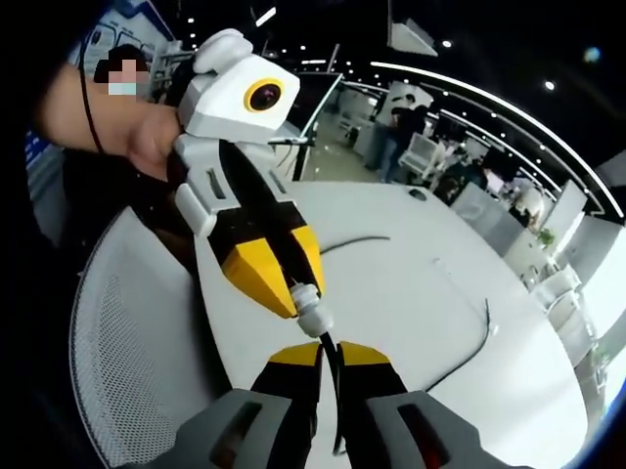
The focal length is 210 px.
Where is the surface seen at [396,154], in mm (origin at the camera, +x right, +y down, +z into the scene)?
(1148, -1363, 2863)

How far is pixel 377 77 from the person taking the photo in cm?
395.8

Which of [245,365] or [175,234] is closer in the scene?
[245,365]

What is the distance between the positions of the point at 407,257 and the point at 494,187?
2927 millimetres

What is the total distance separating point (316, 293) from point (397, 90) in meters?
5.18

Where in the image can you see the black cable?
[329, 341]

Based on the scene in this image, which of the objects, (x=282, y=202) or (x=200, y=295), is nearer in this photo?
(x=282, y=202)

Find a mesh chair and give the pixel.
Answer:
(126,362)

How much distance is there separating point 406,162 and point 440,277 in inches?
105.25

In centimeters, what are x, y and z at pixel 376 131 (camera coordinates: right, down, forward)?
(92.2, -192.0, 311.9)

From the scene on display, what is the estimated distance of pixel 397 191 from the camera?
0.90m

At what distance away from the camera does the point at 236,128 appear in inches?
4.79

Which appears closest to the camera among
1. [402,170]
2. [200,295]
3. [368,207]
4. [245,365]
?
[245,365]

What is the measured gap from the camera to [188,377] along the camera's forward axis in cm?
18.9

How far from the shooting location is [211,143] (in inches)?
4.54

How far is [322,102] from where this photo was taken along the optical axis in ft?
1.63

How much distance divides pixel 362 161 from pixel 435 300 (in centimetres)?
370.9

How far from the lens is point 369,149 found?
3412 mm

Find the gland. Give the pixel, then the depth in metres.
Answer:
(310, 311), 0.113 metres

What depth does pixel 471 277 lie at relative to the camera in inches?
22.09
